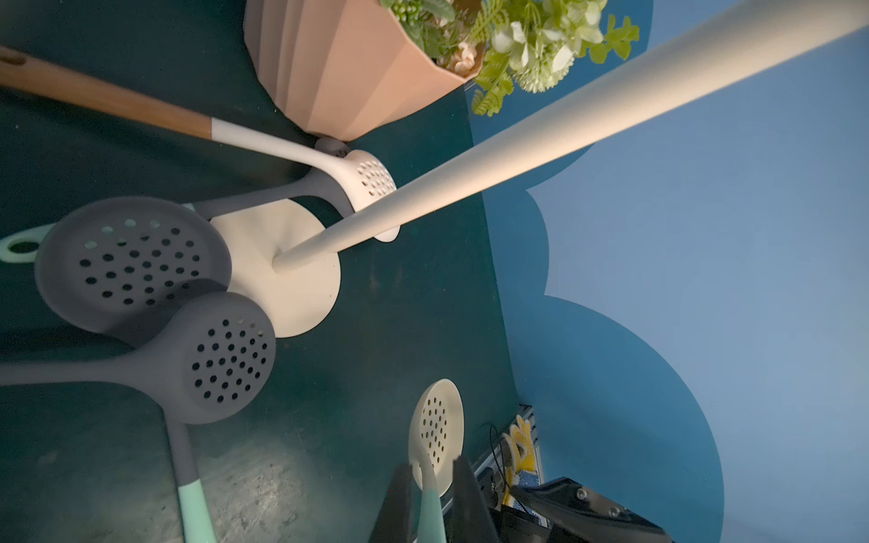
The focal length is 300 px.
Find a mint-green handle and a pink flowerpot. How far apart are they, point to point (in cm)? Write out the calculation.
Mint-green handle: at (191, 496), depth ≈ 23.9 cm
Pink flowerpot: at (345, 74), depth ≈ 25.1 cm
Difference across the image ≈ 34.0 cm
Depth difference = 25.1 − 23.9 = 1.2 cm
Total distance = √(difference across the image² + depth difference²) = √(34.0² + 1.2²) = 34.0 cm
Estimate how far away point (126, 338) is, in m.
0.216
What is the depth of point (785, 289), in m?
0.427
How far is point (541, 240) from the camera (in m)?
0.618
